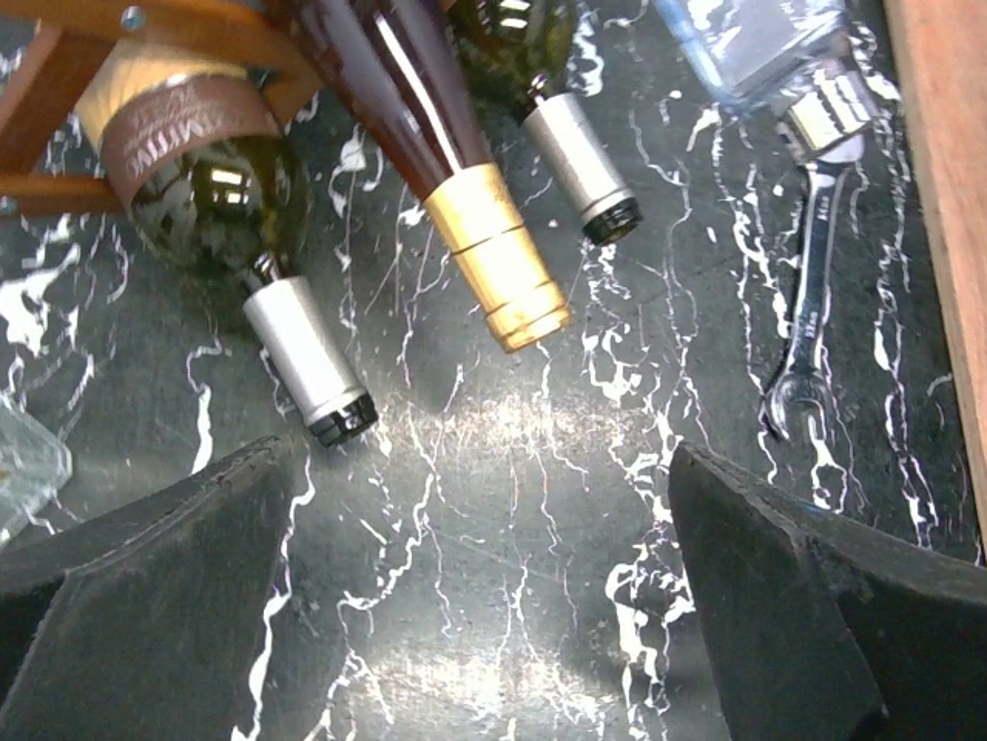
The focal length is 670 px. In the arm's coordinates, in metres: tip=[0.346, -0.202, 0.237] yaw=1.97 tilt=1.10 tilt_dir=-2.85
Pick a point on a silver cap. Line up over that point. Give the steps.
Silver cap: pixel (572, 155)
Spot straight below the gripper: (406, 493)
Gap right in the image ~ 0.065 m
Gap up in the image ~ 0.149 m
Image right, in the arm's axes = (cos(yaw), sin(yaw)) = (cos(1.97), sin(1.97)) = (-0.389, 0.921)
Image up, in the arm's axes = (-sin(yaw), cos(yaw)) = (-0.921, -0.389)
Move = gap right * image right + gap up * image up = 0.065 * (-0.389, 0.921) + 0.149 * (-0.921, -0.389) = (-0.163, 0.002) m
Goal = tip + move = (0.346, -0.202) + (-0.163, 0.002) = (0.183, -0.200) m
Length of the move = sqrt((-0.163)**2 + 0.002**2) = 0.163 m
Already lined up (within 0.02 m)? 0.163 >= 0.02, so no
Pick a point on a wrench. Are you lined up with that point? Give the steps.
Wrench: pixel (811, 278)
Spot straight below the gripper: (406, 493)
Gap right in the image ~ 0.252 m
Gap up in the image ~ 0.135 m
Image right, in the arm's axes = (cos(yaw), sin(yaw)) = (cos(1.97), sin(1.97)) = (-0.389, 0.921)
Image up, in the arm's axes = (-sin(yaw), cos(yaw)) = (-0.921, -0.389)
Move = gap right * image right + gap up * image up = 0.252 * (-0.389, 0.921) + 0.135 * (-0.921, -0.389) = (-0.222, 0.180) m
Goal = tip + move = (0.346, -0.202) + (-0.222, 0.180) = (0.124, -0.022) m
Length of the move = sqrt((-0.222)**2 + 0.180**2) = 0.286 m
Lined up (within 0.02 m)? 0.286 >= 0.02, so no
